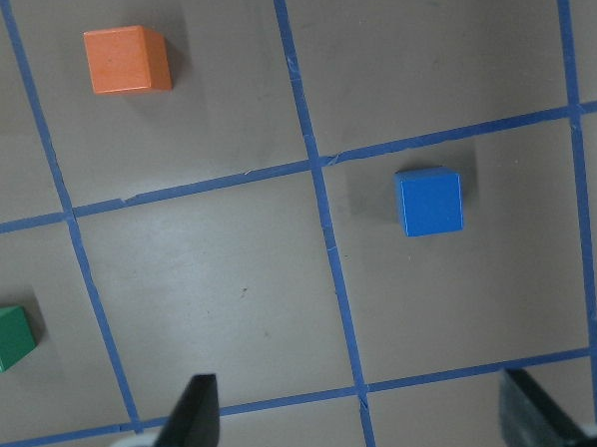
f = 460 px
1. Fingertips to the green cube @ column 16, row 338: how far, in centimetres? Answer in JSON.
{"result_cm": 43.9}
